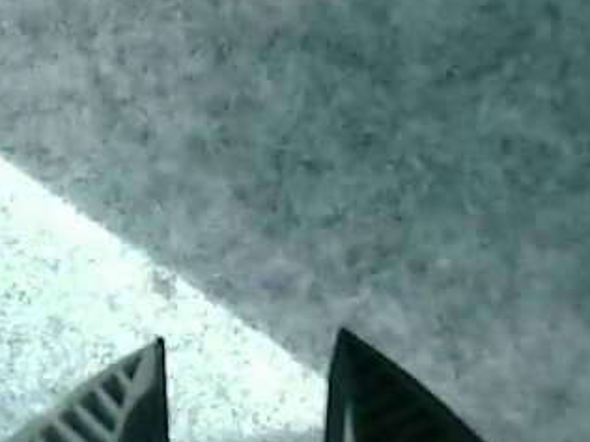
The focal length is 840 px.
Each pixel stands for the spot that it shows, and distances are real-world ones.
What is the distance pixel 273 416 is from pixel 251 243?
3.4 centimetres

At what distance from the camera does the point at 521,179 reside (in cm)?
15.0

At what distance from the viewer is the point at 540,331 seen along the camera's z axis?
154 millimetres

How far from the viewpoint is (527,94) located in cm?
14.8

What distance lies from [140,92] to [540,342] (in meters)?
0.09

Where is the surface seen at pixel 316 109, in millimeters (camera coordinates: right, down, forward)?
(4, -20, 152)

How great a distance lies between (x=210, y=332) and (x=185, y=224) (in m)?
0.02

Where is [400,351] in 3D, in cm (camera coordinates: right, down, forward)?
(2.0, 2.4, 15.7)

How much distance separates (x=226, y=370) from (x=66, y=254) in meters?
0.04

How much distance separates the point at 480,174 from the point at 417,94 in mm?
18

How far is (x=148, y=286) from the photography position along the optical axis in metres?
0.16

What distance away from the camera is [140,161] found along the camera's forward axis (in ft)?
0.52

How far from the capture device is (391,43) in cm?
15.0

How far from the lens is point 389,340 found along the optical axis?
0.16 m

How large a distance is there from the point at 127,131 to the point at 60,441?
0.07m

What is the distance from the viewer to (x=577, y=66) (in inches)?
5.79

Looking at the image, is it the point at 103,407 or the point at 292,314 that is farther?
the point at 292,314

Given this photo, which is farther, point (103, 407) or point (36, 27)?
point (36, 27)

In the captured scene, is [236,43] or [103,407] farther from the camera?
[236,43]

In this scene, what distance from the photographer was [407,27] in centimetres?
14.9

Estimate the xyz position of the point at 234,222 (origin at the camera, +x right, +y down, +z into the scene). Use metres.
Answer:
(-0.011, 0.000, 0.157)
